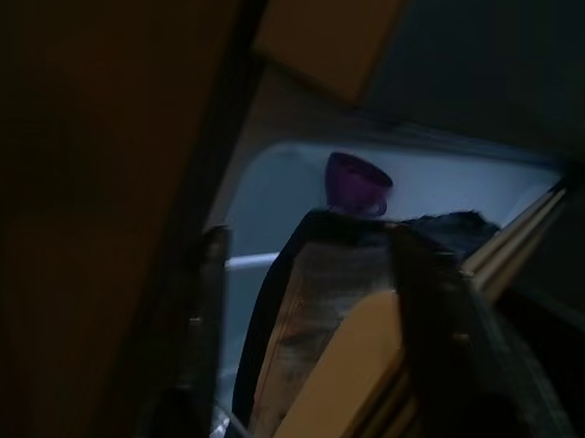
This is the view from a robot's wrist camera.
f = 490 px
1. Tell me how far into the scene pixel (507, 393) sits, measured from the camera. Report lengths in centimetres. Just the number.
6.9
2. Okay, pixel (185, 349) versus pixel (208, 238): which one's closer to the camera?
pixel (185, 349)
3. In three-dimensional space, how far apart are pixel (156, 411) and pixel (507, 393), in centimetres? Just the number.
4.9
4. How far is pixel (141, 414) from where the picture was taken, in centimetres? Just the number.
7.1
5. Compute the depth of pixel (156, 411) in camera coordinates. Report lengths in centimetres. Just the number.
6.9
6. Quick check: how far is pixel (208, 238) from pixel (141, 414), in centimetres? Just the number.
4.1
